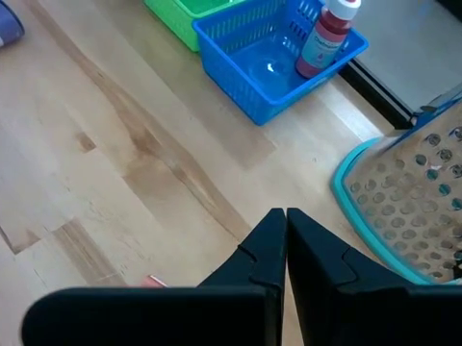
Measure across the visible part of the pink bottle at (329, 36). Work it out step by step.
Actual size ≈ 3.1 cm
Edges: (314, 29), (341, 43)
Apparent size = sqrt((341 - 314)^2 + (43 - 29)^2) = 30 px
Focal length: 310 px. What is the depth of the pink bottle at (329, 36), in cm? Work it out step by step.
Depth = focal length * actual size / apparent size = 310 * 3.1 / 30 = 32.0 cm
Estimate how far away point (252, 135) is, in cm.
31.0
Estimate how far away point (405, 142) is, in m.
0.228
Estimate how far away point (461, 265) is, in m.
0.239
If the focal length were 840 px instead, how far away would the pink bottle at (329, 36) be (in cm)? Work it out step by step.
Depth = focal length * actual size / apparent size = 840 * 3.1 / 30 = 86.8 cm
